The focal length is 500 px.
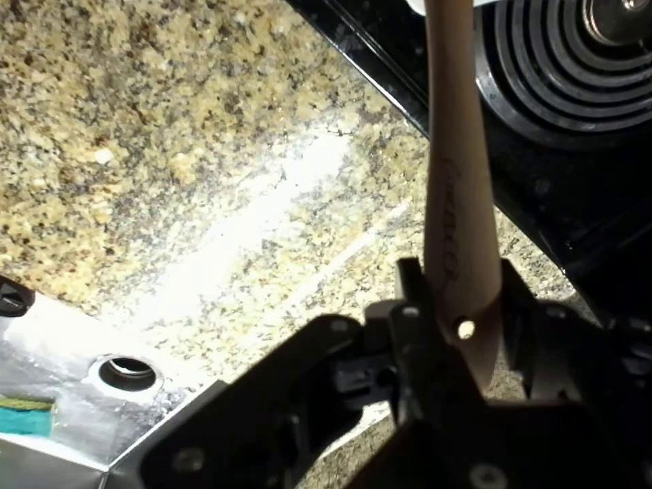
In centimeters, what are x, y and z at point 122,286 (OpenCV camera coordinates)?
(-20.9, 4.3, 53.6)

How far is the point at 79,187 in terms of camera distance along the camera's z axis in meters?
0.465

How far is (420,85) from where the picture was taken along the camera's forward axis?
0.360 meters

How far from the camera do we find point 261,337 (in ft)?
1.931

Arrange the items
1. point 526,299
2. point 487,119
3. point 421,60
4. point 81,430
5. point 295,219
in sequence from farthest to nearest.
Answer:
point 81,430, point 295,219, point 487,119, point 421,60, point 526,299

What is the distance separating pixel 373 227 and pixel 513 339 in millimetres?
369

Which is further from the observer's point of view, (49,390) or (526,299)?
(49,390)

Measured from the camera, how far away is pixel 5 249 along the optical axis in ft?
1.651

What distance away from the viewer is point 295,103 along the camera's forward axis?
423 mm

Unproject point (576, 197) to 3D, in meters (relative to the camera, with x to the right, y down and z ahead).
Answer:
(0.219, -0.041, 0.419)

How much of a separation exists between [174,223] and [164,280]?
0.245 ft

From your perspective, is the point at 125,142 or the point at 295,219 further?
the point at 295,219

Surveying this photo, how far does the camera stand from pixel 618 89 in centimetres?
35.6

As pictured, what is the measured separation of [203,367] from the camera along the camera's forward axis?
616 mm

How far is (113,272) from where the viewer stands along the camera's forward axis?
1.721ft

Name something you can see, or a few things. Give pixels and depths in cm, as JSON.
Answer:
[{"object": "slim light-brown wooden cooking stick", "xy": [462, 190], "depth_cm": 14.7}]

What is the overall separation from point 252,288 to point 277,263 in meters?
0.044
